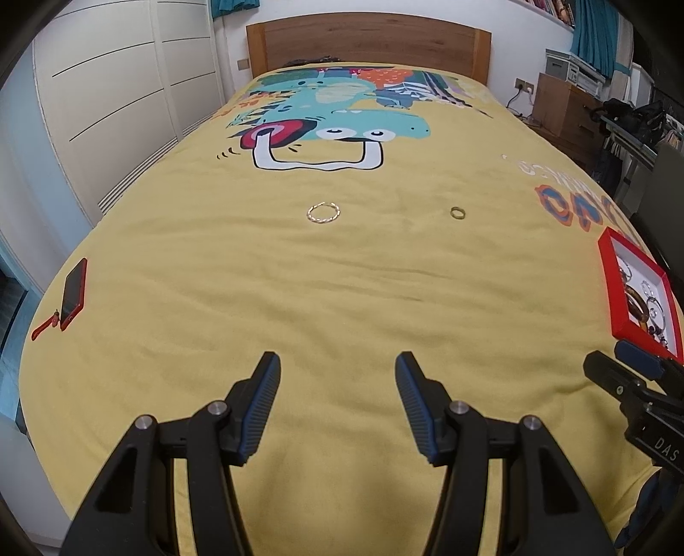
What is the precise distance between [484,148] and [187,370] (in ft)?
2.153

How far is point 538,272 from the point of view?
242 millimetres

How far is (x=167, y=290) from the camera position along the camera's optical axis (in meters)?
0.260

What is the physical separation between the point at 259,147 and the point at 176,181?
192 millimetres

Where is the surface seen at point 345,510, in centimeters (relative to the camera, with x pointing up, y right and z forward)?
(-15.5, 0.5, 13.5)

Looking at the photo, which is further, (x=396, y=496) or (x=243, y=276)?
(x=243, y=276)

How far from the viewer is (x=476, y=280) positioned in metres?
0.241

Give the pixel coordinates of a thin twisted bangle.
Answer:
[324,213]

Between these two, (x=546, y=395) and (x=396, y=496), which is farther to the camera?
(x=546, y=395)

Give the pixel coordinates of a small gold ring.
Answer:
[458,213]

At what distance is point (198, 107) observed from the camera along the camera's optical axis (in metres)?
1.130

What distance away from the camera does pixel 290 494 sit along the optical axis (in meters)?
0.143

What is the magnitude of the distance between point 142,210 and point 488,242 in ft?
1.913

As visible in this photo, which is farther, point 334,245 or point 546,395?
point 334,245

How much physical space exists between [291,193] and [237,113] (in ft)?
2.217

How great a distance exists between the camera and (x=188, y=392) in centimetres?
19.1

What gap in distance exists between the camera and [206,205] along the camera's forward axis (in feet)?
1.173

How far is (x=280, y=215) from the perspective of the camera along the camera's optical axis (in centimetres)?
31.7

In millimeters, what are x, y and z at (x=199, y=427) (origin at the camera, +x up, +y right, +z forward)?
(-42, -42, 64)
